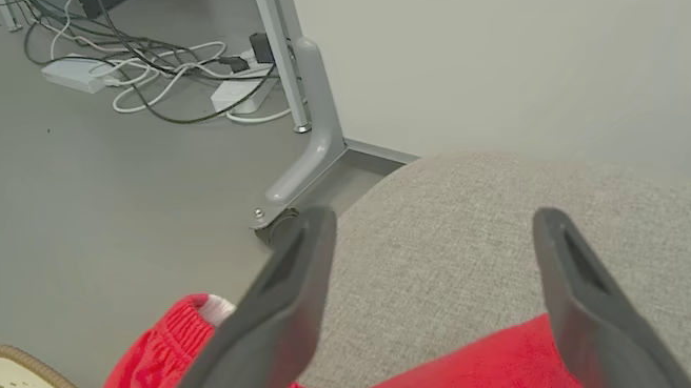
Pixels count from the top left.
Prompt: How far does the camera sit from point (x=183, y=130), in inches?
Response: 44.6 inches.

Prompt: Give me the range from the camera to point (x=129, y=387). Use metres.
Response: 0.223 metres.

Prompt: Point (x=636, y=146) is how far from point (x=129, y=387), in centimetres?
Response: 53.5 centimetres.

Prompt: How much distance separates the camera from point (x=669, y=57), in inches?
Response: 18.0 inches.

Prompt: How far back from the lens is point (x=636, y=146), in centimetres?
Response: 53.6 centimetres.

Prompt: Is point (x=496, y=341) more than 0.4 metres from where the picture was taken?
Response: No.

